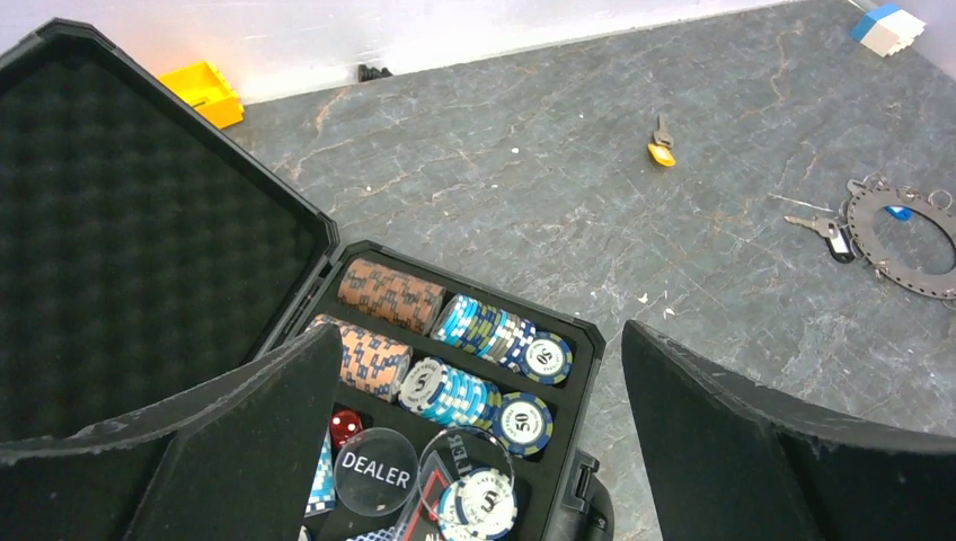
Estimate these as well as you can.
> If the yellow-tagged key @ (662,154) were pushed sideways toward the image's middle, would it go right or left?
Left
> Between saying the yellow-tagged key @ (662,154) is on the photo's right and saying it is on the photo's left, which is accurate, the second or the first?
The first
